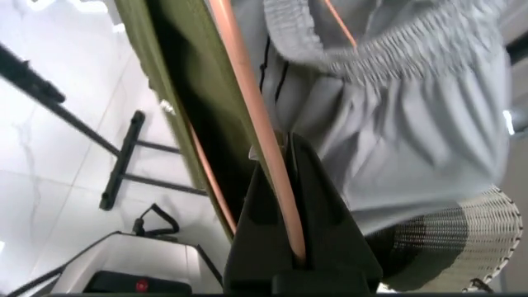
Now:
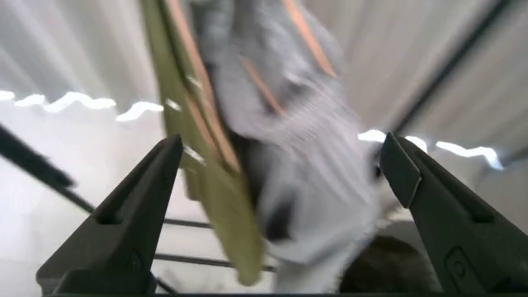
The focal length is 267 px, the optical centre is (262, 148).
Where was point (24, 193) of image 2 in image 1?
[12, 103]
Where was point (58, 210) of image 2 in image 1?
[51, 125]
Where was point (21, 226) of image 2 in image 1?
[12, 137]
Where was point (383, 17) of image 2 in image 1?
out of view
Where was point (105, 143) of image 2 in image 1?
[99, 57]
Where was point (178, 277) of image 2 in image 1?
[176, 204]
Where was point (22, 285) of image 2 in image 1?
[19, 195]
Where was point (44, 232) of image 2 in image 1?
[37, 146]
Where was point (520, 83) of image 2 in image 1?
out of view
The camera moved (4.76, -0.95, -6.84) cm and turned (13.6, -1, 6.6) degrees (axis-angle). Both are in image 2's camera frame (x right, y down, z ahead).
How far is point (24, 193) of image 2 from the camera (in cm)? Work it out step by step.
Match in image 1: (12, 103)
Lens distortion: too large to triangulate
Estimated depth ~ 112.5 cm
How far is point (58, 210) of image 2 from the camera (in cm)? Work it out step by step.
Match in image 1: (51, 125)
Lens distortion: small
Without the rotation = (51, 125) rotated by (-13.6, 1, -6.6) degrees = (57, 213)
Shift in y = 213 - 210 = 3 px, too small to triangulate
Estimated depth ~ 110.2 cm
